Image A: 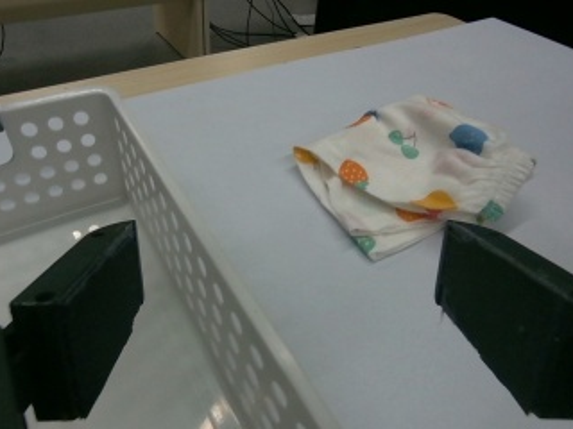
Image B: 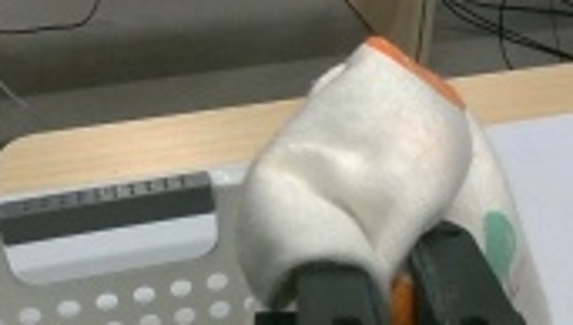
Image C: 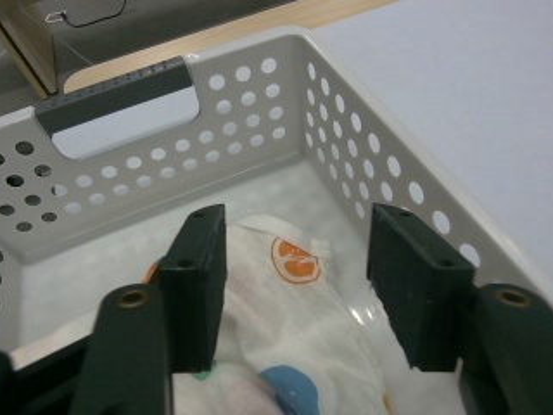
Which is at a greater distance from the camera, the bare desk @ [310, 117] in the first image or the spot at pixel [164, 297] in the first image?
the bare desk @ [310, 117] in the first image
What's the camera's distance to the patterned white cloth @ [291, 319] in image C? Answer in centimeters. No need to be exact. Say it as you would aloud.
seventeen centimetres
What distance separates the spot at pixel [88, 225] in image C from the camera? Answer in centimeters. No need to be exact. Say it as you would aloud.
twenty-three centimetres
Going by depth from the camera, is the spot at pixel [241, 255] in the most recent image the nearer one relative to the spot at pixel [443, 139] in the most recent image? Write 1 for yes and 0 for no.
1
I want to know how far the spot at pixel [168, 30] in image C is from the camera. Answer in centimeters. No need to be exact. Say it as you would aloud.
one hundred seventy-four centimetres
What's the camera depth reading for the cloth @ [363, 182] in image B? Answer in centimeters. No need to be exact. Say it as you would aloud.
ten centimetres
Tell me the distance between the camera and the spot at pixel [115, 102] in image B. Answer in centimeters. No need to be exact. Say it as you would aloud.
one hundred eighty-six centimetres
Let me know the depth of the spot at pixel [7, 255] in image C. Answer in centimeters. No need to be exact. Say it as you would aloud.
twenty-one centimetres
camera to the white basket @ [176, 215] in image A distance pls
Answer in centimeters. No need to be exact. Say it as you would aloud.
seventeen centimetres
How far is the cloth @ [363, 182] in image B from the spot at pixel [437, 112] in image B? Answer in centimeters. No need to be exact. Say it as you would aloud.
two centimetres
